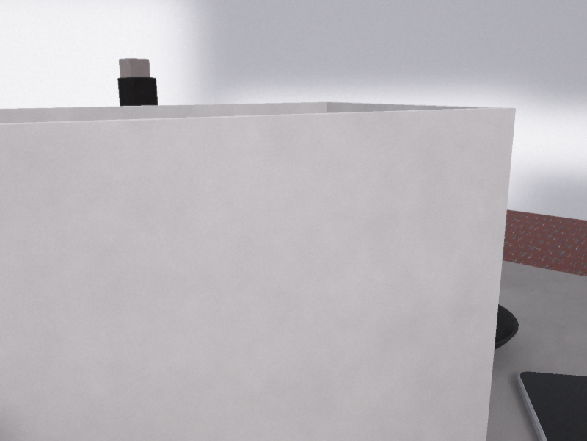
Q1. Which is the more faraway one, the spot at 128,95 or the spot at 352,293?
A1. Farther: the spot at 128,95

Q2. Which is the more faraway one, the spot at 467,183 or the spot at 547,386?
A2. Farther: the spot at 547,386

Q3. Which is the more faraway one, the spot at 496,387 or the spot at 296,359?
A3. Farther: the spot at 496,387

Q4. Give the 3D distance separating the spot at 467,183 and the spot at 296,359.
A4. I'd say 13.4 centimeters.

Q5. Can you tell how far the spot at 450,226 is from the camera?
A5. Looks like 29.7 centimeters.

